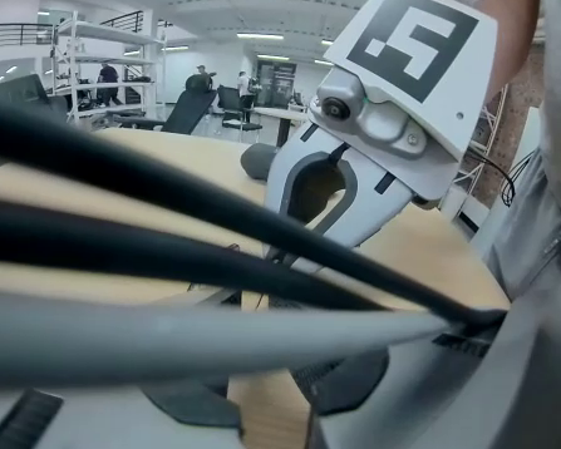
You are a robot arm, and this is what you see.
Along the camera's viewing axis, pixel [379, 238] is 27.0cm out.
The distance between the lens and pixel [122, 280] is 13.5cm.
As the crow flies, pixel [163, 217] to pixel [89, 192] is 15.4cm.
